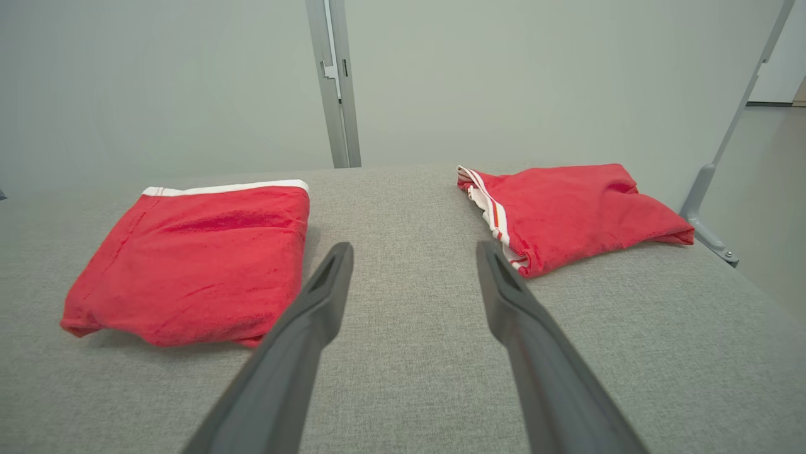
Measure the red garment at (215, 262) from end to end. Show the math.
True span ≈ 16.4 cm
Opposite edges: (89, 261), (301, 263)
Span in the image = sqrt((301 - 89)^2 + (263 - 261)^2) = 212 px
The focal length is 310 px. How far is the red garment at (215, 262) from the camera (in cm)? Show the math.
Distance = focal length * true span / span in the image = 310 * 16.4 / 212 = 24.0 cm
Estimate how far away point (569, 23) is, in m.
0.59
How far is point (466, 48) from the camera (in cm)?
60.7
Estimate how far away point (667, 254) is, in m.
0.30
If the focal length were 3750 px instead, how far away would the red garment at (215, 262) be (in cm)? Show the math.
Distance = focal length * true span / span in the image = 3750 * 16.4 / 212 = 290.1 cm
